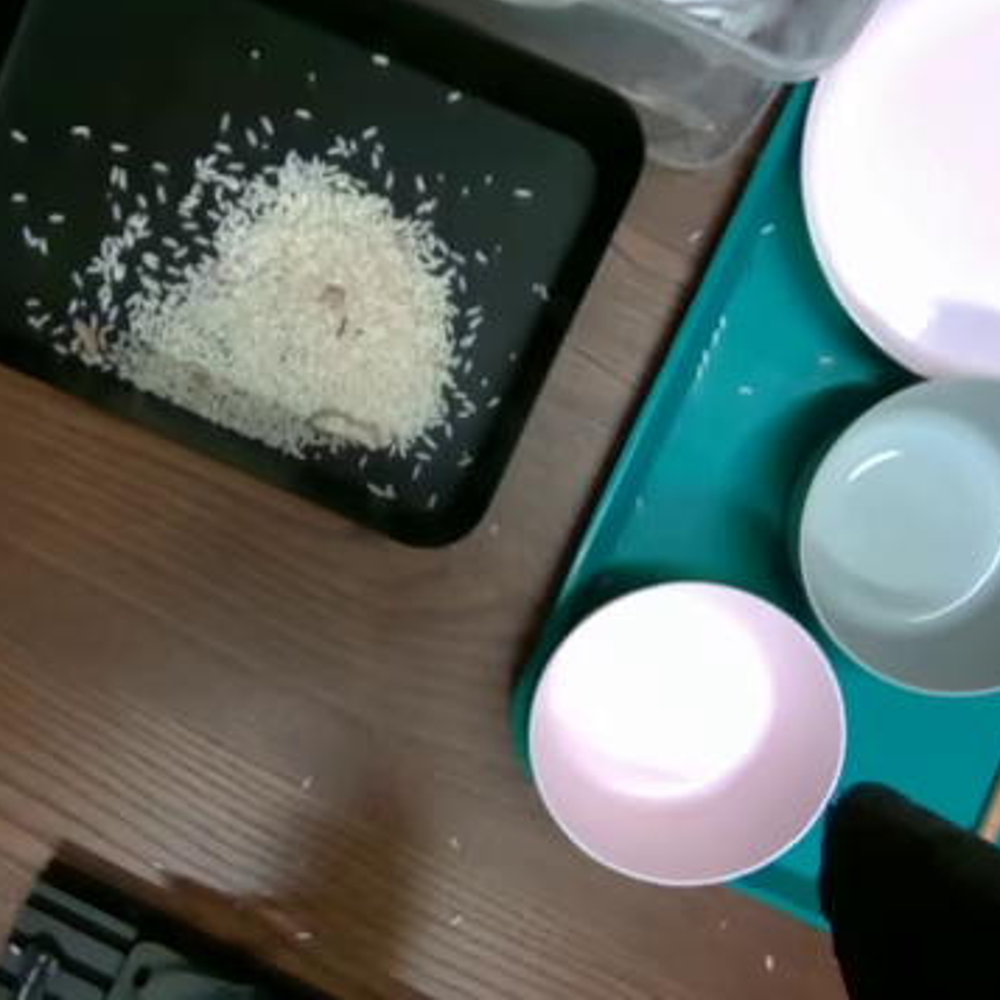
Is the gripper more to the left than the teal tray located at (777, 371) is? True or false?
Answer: true
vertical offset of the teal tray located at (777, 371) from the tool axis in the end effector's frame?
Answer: down by 45 millimeters
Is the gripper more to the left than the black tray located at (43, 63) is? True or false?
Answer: false
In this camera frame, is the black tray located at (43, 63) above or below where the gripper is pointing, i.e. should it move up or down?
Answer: up
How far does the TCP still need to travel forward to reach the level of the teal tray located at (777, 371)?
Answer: 290 millimeters
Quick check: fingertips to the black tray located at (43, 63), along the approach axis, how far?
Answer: 345 millimeters
